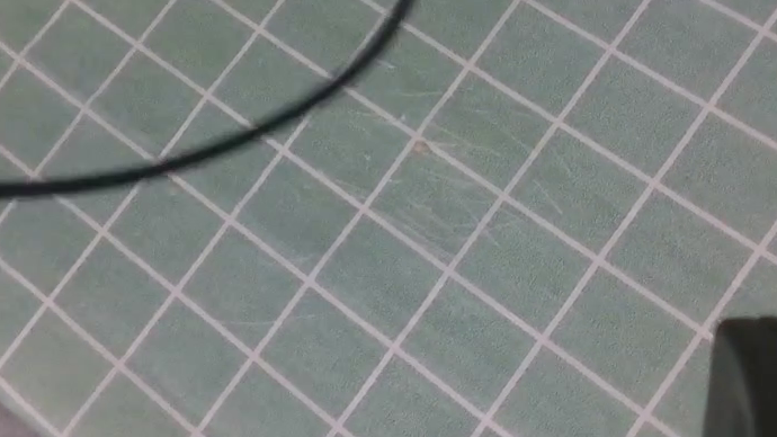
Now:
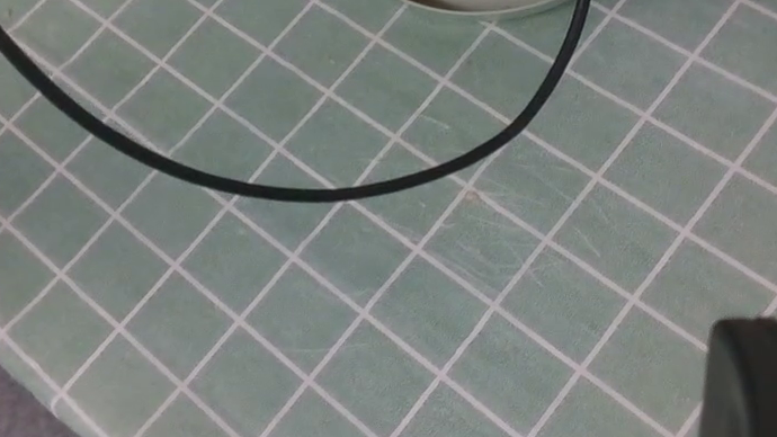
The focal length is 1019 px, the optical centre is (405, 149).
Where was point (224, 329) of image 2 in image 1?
[160, 301]
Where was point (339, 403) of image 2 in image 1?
[287, 380]
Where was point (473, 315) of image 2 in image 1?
[426, 282]
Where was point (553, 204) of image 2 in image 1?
[510, 154]
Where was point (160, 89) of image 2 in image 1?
[72, 28]
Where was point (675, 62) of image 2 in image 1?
out of view
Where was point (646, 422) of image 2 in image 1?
[613, 396]
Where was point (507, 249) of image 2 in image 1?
[461, 206]
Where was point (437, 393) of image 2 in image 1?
[391, 367]
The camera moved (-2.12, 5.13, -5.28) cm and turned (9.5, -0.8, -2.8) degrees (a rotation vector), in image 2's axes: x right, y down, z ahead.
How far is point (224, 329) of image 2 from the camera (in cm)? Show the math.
In image 1: (160, 301)
Lens distortion: small
Without the rotation = (160, 301) rotated by (-9.5, 0.8, 2.8) degrees = (154, 466)
Disparity in y = 466 - 329 = 137 px
Pixels from centre = 466 - 149 = 317 px
Depth = (focal length * move down - pixels from centre * move ahead) / disparity = (1019 * 5.13 - 317 * (-5.28)) / 137 = (5227.47 - (-1673.76)) / 137 = 6901.23 / 137 = 50.4 cm
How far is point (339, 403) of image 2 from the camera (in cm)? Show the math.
In image 1: (287, 380)
Lens distortion: small
Without the rotation = (287, 380) rotated by (-9.5, 0.8, 2.8) degrees = (280, 560)
Disparity in y = 560 - 403 = 157 px
Pixels from centre = 560 - 149 = 411 px
Depth = (focal length * move down - pixels from centre * move ahead) / disparity = (1019 * 5.13 - 411 * (-5.28)) / 157 = (5227.47 - (-2170.08)) / 157 = 7397.55 / 157 = 47.1 cm
